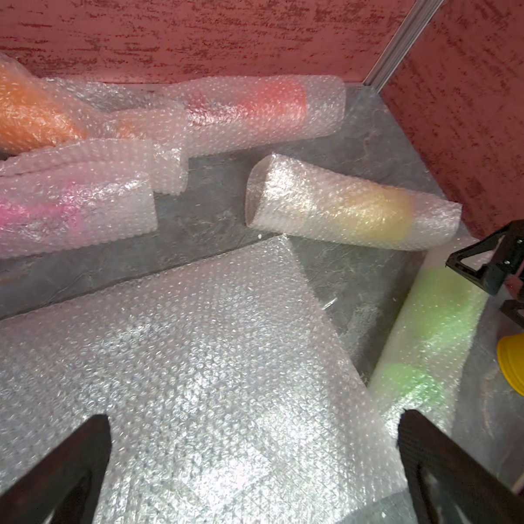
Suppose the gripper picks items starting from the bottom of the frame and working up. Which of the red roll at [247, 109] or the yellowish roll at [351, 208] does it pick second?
the red roll

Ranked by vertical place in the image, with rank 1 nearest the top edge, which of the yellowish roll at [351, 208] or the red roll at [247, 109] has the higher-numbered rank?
the yellowish roll

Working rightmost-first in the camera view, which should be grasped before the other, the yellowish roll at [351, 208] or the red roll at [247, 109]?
the yellowish roll

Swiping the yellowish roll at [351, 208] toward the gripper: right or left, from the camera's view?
left

